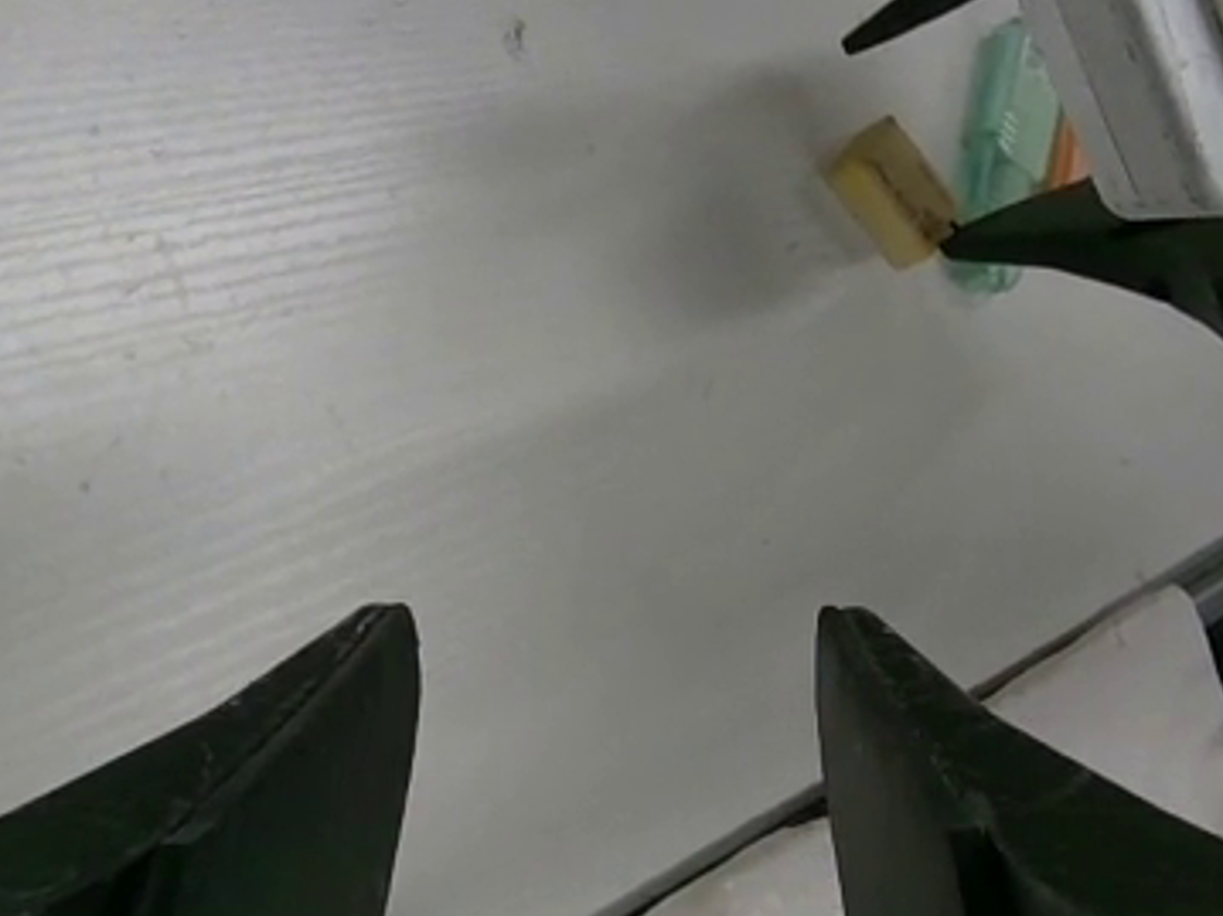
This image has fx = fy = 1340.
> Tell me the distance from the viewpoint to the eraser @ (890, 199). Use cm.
34
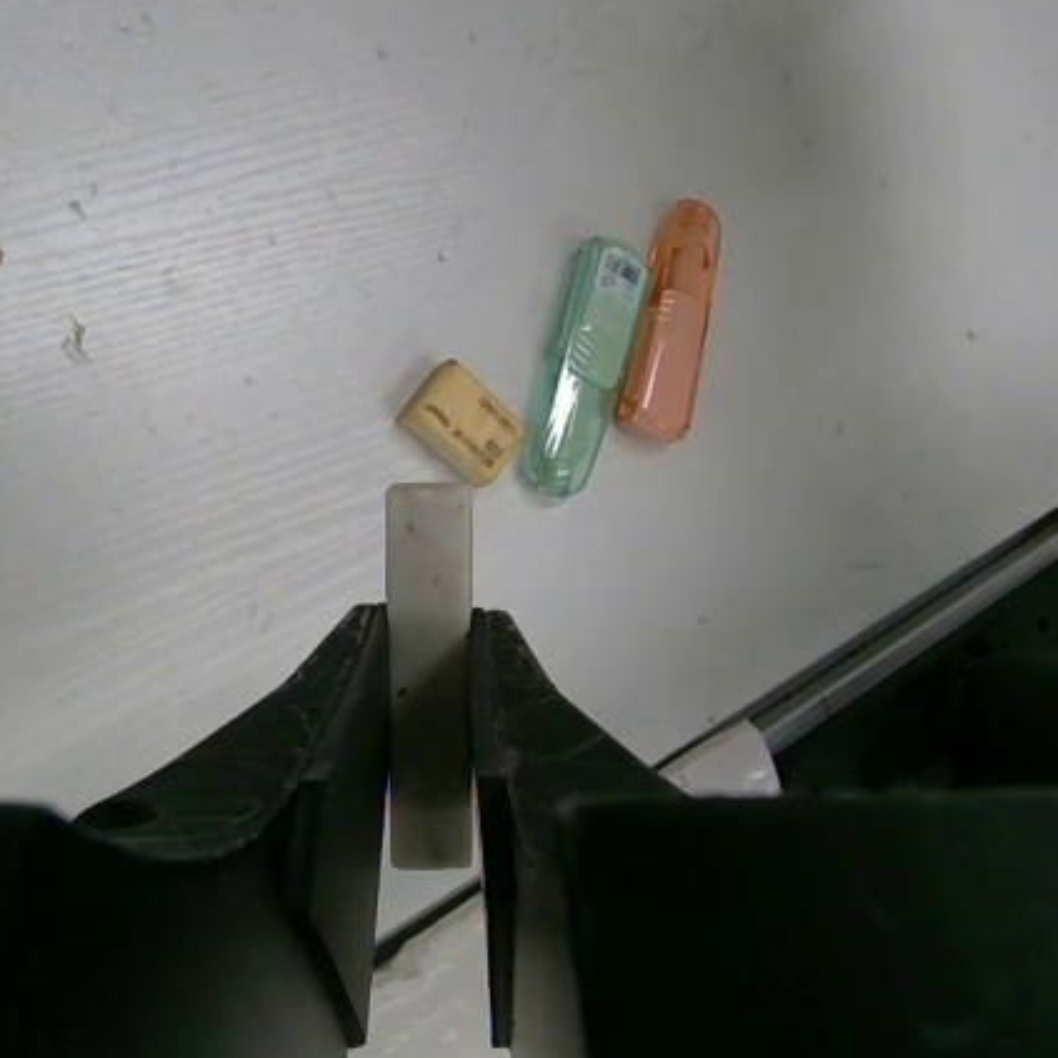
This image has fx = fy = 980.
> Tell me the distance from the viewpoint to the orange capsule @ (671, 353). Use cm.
32
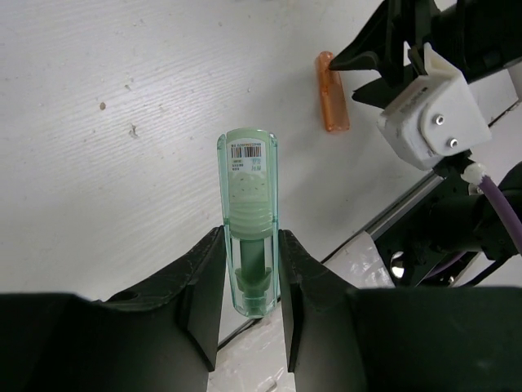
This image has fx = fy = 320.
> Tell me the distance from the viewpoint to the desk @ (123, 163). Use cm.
24
